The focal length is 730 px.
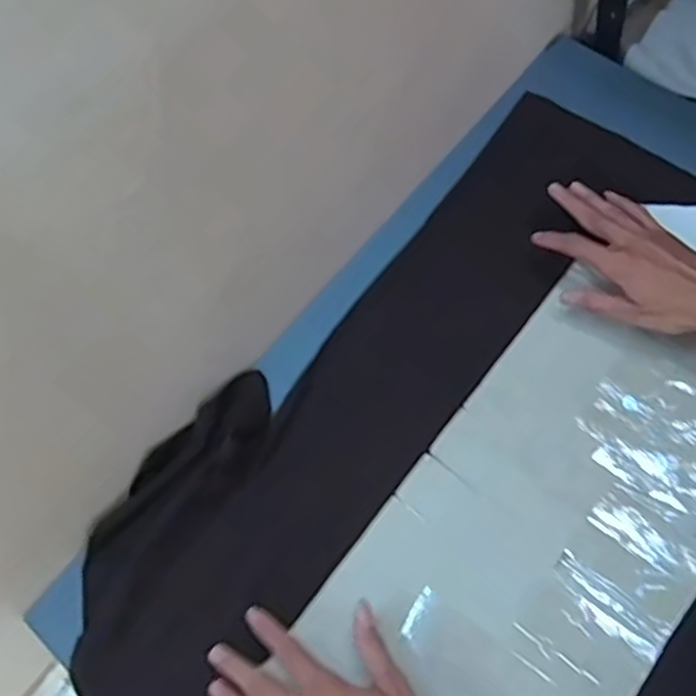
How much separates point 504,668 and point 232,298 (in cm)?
47.0

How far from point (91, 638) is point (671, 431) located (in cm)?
54.7

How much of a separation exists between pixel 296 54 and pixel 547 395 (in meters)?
0.45

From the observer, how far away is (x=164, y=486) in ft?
2.37

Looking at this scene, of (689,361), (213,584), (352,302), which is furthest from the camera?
(352,302)

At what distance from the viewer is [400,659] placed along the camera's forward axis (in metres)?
0.63

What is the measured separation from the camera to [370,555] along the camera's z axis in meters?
0.66

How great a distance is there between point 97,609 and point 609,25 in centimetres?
78.2

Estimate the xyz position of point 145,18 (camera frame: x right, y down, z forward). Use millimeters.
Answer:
(-207, -345, 773)

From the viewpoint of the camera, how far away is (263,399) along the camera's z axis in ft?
2.40

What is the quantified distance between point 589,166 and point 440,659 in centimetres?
52.1

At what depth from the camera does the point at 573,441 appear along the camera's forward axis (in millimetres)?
662

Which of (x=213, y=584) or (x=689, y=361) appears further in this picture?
(x=213, y=584)

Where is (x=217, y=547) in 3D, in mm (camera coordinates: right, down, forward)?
(-119, 187, 733)

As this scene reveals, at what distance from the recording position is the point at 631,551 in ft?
2.01

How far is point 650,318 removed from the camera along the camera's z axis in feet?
1.98

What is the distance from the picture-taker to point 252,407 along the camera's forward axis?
2.391ft

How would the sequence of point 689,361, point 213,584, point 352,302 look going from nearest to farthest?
point 689,361 → point 213,584 → point 352,302

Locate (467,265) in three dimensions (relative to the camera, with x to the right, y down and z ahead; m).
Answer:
(0.141, -0.098, 0.832)

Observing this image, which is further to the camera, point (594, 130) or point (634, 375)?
point (594, 130)

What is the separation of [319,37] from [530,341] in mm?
395

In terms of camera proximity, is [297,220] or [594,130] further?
[297,220]

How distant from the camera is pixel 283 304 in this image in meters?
0.84
